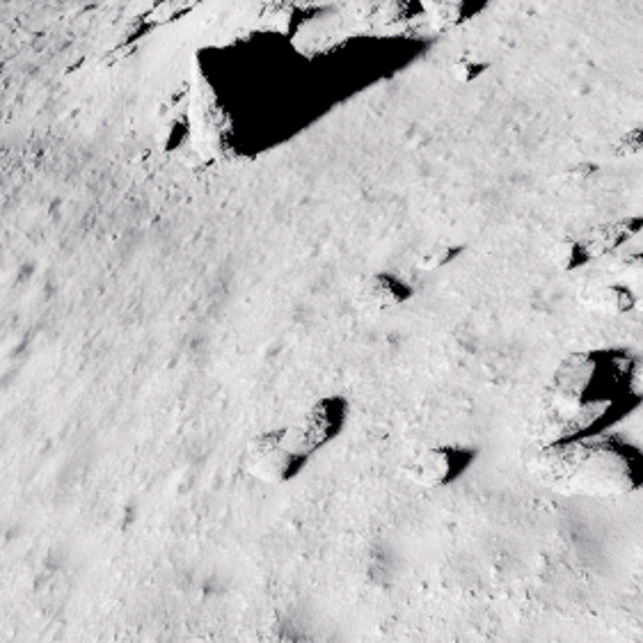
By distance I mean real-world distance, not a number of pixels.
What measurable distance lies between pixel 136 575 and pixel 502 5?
1616 centimetres

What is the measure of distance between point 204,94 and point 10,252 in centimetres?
641

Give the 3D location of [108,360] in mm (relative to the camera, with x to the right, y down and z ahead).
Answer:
(-3680, 829, 14035)

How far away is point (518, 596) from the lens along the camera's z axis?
5773 mm

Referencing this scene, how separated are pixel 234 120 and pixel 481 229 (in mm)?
8603

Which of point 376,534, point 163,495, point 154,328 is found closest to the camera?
point 376,534

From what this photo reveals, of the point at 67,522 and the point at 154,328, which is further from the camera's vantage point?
the point at 154,328

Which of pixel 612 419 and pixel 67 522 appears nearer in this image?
pixel 612 419

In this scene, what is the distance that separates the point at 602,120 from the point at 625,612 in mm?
10014

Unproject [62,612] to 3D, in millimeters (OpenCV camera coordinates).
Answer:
(-3016, 3458, 8753)

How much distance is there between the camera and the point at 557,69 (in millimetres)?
15394

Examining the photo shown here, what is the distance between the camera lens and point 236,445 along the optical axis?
32.7 ft

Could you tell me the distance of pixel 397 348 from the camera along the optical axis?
32.8 ft

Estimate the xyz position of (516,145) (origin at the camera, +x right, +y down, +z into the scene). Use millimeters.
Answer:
(3560, -3071, 13648)

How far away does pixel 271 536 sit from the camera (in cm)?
812

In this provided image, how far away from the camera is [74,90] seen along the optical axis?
27895 millimetres

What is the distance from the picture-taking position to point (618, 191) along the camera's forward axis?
34.9 ft

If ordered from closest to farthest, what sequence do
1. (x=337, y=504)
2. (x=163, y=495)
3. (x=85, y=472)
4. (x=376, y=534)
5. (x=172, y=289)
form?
(x=376, y=534) → (x=337, y=504) → (x=163, y=495) → (x=85, y=472) → (x=172, y=289)

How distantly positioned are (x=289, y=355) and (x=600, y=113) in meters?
7.12

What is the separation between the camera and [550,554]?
5956 mm

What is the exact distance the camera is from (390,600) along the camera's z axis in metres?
6.47

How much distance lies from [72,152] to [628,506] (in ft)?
70.7

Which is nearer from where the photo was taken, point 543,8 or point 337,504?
point 337,504
